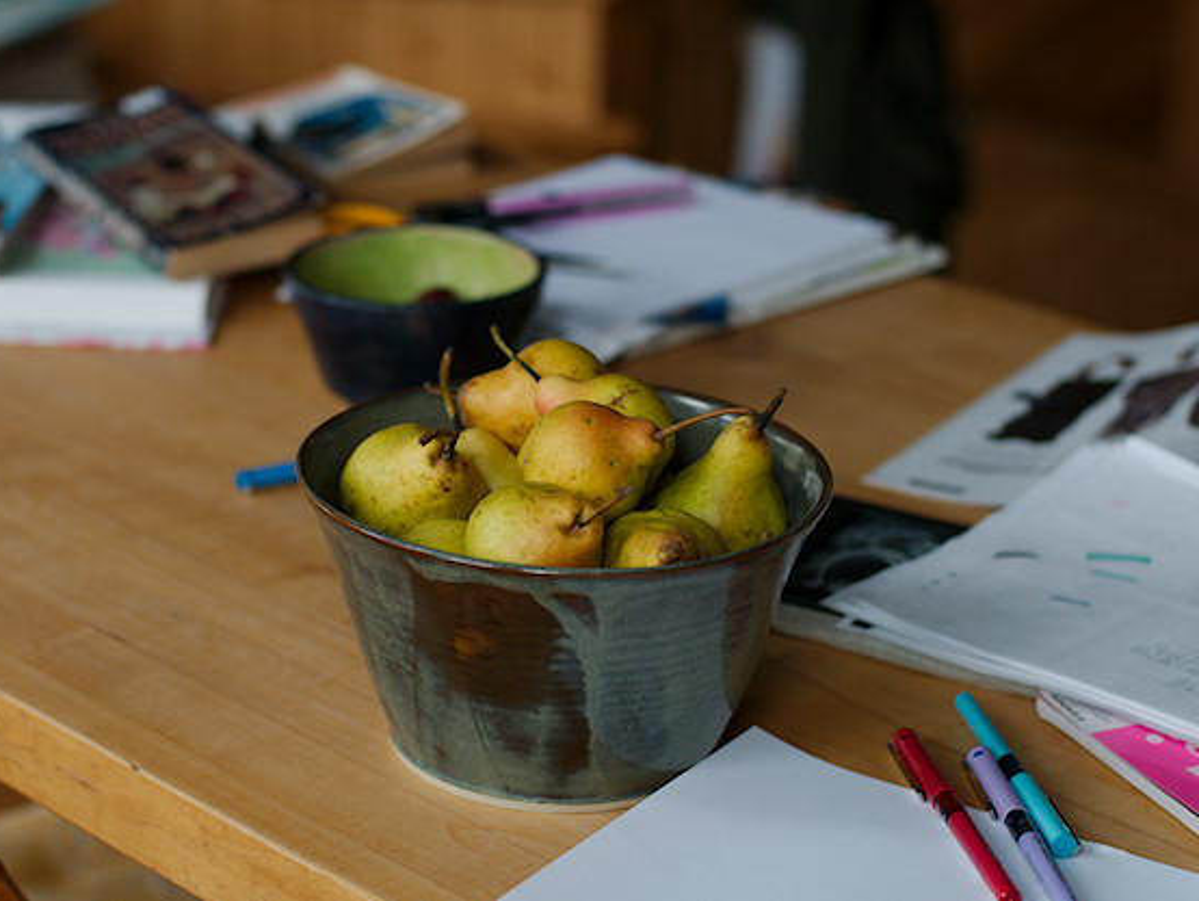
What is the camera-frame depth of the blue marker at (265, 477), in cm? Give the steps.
Opposite edges: (233, 483), (296, 472)
Physical size across the line of sight ≈ 3.4 cm
Size in pixels = √((296 − 233)² + (483 − 472)²) = 64 px
Focal length ≈ 3000 px
Distance = focal length × physical size ÷ size in pixels = 3000 × 3.4 ÷ 64 = 159.4 cm
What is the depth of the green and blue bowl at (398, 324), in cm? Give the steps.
Opposite edges: (301, 326), (544, 268)
Physical size across the line of sight ≈ 14.1 cm
Size in pixels = √((544 − 301)² + (326 − 268)²) = 250 px
Distance = focal length × physical size ÷ size in pixels = 3000 × 14.1 ÷ 250 = 169.2 cm
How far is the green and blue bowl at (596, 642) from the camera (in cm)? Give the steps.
Opposite edges: (302, 491), (832, 491)
Physical size across the line of sight ≈ 22.4 cm
Size in pixels = 832 − 302 = 530 px
Distance = focal length × physical size ÷ size in pixels = 3000 × 22.4 ÷ 530 = 126.8 cm
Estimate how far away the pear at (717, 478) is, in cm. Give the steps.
Opposite edges: (660, 509), (785, 388)
Physical size across the line of sight ≈ 7.5 cm
Size in pixels = √((785 − 660)² + (509 − 388)²) = 174 px
Distance = focal length × physical size ÷ size in pixels = 3000 × 7.5 ÷ 174 = 129.3 cm
